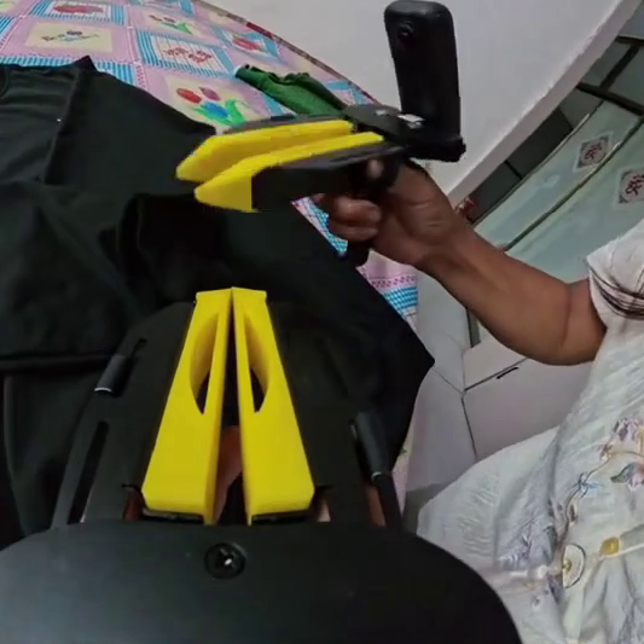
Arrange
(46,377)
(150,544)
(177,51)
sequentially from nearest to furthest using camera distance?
(150,544), (46,377), (177,51)

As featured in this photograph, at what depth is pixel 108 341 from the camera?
0.221 metres

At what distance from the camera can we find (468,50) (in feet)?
3.024

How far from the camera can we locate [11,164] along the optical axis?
0.761 feet

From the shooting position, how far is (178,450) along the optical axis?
67mm

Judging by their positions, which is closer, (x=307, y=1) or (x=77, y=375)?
(x=77, y=375)

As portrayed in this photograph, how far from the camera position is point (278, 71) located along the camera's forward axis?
2.806 ft

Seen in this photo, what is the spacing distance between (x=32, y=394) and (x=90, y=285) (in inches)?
4.04

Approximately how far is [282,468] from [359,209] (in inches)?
7.04

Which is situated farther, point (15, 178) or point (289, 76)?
point (289, 76)

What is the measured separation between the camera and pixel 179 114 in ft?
1.400

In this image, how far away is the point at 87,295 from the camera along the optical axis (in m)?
0.227

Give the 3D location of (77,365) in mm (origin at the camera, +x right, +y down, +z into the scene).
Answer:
(-171, 34, 199)

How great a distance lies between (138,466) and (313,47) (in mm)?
1416

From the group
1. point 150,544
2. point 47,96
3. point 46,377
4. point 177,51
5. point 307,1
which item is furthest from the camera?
point 307,1

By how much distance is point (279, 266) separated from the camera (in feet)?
1.182

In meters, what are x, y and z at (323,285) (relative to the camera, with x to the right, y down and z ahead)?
(0.002, -0.041, 0.391)

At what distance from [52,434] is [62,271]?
137mm

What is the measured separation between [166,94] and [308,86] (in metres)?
0.518

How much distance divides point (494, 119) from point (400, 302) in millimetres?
1045

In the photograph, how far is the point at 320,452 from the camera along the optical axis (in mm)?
75

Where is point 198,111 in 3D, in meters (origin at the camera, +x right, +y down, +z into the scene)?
(-0.198, -0.368, 0.495)

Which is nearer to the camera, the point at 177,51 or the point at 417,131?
the point at 417,131
